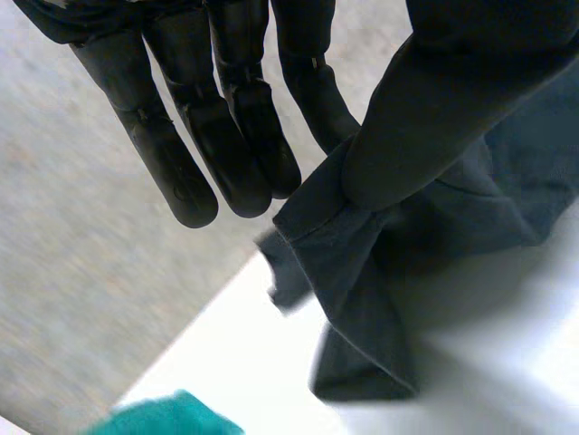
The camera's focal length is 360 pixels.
The point at (207,233) lies at roughly 67.1 cm from the camera.
Of the point at (245,313) and the point at (90,167), the one in front from the camera's view is the point at (245,313).
The direct distance between the point at (90,167) and the point at (236,345) works out to 39.4 cm.
In camera coordinates, the point at (256,405) has a depth of 33.2 cm.
From where the picture was taken, the point at (66,158) is about 58.5 cm away.
The depth of the point at (268,317) is 45.2 cm.
The point at (66,158) and the point at (256,405) sit about 50.6 cm from each other.
The distance from the camera to the point at (236,345) is 45.6 cm.
